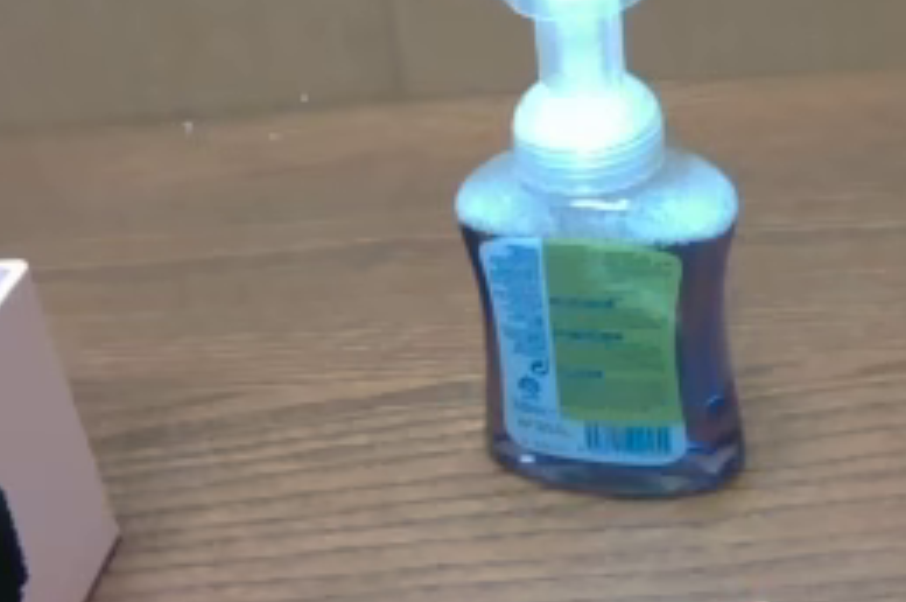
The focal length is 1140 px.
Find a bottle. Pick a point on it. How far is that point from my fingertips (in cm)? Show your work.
Where the fingertips would meet: at (536, 552), depth ≈ 9.5 cm
Bottle: at (592, 211), depth ≈ 31.2 cm
Forward = object depth − fingertip depth = 31.2 − 9.5 = 21.7 cm
Right of the fingertips ≈ 1.5 cm
Down from the fingertips ≈ -1.4 cm
Distance = √(forward² + right² + down²) = √(21.7² + 1.5² + (-1.4)²) = 21.8 cm
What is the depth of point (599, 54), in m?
0.305
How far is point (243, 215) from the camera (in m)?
0.544
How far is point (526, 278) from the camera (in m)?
0.323
